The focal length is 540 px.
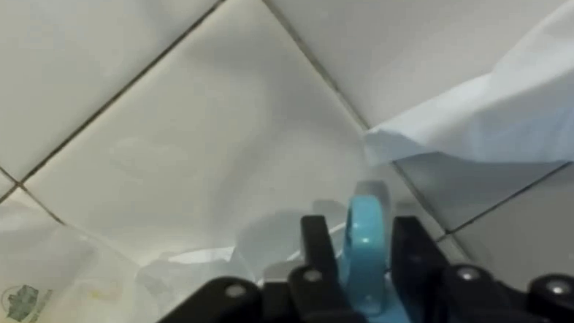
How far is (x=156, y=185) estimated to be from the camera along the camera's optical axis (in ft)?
0.622

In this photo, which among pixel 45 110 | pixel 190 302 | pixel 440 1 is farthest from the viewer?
pixel 45 110

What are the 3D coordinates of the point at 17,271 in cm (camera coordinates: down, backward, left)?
(4.2, -20.0, 10.3)

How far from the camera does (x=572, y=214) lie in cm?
18.6

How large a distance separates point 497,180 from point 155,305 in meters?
0.128

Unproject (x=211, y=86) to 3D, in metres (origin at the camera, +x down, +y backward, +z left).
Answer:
(-0.024, -0.174, 0.025)

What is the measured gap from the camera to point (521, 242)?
0.192 metres

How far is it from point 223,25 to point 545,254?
137mm

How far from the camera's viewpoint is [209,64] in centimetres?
17.1

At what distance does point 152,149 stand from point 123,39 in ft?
0.123

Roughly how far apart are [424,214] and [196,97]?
0.088 meters

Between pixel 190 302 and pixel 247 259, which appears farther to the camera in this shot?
pixel 247 259

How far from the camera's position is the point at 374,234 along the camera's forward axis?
154mm

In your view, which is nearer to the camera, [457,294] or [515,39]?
[457,294]

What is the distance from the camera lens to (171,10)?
0.165m

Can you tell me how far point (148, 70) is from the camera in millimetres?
173

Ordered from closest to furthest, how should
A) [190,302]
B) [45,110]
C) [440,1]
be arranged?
[190,302]
[440,1]
[45,110]

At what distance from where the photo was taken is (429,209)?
188 millimetres

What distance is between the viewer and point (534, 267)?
0.640ft

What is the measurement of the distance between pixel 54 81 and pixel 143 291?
0.081m

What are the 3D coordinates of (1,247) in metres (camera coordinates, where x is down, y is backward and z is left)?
(0.032, -0.192, 0.105)

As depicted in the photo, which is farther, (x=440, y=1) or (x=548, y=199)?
(x=548, y=199)

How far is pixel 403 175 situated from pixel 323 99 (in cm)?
3.9
